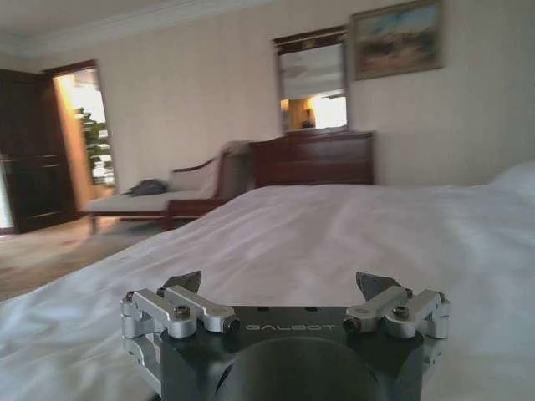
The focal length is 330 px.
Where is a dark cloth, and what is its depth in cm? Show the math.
Location: (149, 187)
Edge pixels: (129, 188), (167, 185)
Span in the image = sqrt((167 - 129)^2 + (188 - 185)^2) = 38 px
True span: about 44.7 cm
Depth = focal length * true span / span in the image = 330 * 44.7 / 38 = 388.2 cm
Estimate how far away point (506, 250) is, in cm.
54.1
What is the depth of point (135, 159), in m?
4.189
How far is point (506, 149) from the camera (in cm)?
290.5
